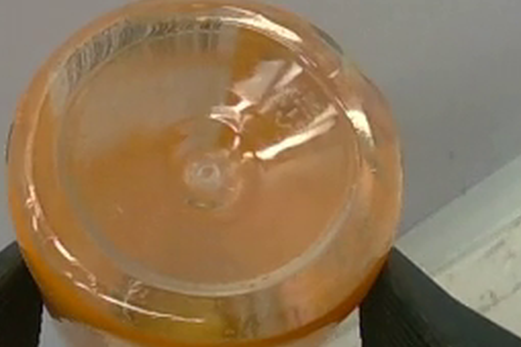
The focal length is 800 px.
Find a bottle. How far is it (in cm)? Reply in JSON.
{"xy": [203, 154], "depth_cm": 12.5}
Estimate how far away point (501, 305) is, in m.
0.230
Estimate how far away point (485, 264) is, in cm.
24.0
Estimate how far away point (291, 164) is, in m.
0.124
